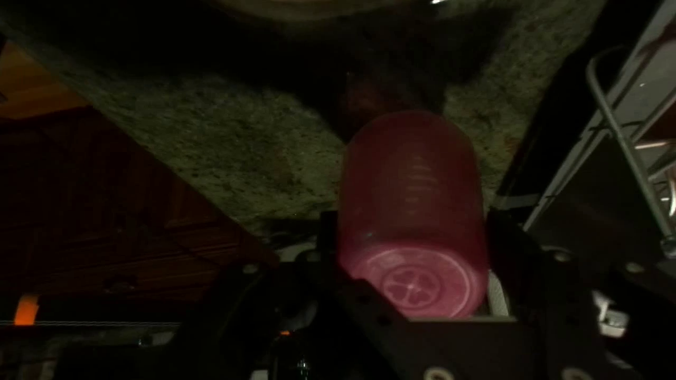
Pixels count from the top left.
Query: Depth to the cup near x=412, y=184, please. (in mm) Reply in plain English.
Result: The cup near x=412, y=184 sits about 157 millimeters away.
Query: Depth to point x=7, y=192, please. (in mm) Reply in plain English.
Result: Point x=7, y=192 sits about 1379 millimeters away.
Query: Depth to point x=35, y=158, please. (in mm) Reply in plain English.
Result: Point x=35, y=158 sits about 1466 millimeters away.
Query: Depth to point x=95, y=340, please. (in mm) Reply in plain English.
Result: Point x=95, y=340 sits about 1068 millimeters away.
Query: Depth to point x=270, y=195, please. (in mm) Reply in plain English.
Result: Point x=270, y=195 sits about 349 millimeters away.
